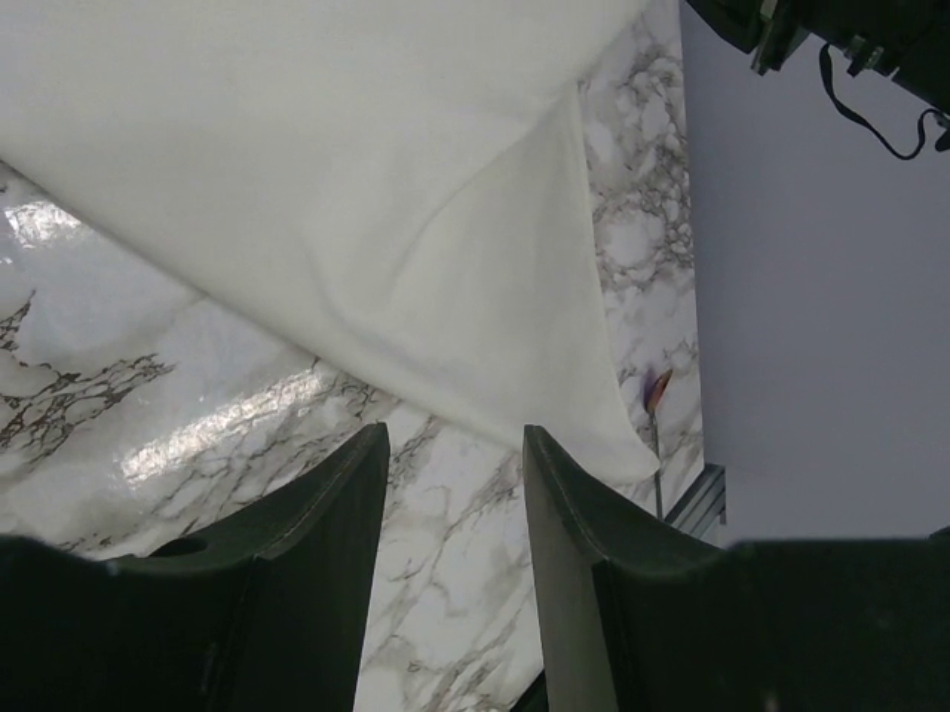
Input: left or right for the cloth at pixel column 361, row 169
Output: left
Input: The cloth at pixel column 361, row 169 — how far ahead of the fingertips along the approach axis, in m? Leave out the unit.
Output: 0.200
